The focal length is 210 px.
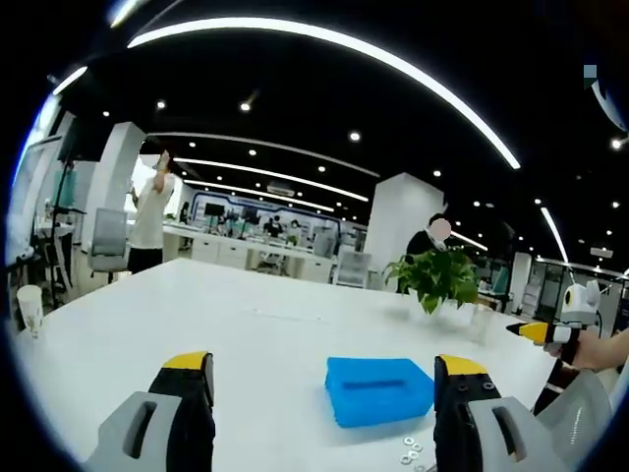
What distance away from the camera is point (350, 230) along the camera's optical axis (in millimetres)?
5227

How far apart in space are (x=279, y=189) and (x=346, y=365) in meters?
5.23

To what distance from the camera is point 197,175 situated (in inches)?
192.64

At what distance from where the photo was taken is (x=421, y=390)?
0.902 ft

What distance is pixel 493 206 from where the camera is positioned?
2973mm

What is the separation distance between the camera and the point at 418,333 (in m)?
0.64

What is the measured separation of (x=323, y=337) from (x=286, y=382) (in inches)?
8.54

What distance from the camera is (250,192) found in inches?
198.91

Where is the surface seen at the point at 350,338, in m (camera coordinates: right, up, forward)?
(0.066, -0.220, 0.526)

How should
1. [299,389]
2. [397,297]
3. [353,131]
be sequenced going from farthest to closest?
[353,131], [397,297], [299,389]

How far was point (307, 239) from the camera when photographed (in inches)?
203.96

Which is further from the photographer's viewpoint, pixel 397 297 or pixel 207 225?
pixel 207 225

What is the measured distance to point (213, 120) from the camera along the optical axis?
2.51 meters

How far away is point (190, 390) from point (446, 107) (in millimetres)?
2626

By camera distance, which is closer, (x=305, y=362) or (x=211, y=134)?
(x=305, y=362)

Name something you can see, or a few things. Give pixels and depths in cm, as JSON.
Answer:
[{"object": "blue container", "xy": [377, 391], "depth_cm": 30.1}, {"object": "white table", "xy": [247, 333], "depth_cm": 42.5}]

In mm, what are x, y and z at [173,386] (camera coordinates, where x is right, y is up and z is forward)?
(-74, -63, 65)

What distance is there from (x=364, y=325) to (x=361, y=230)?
15.372 ft
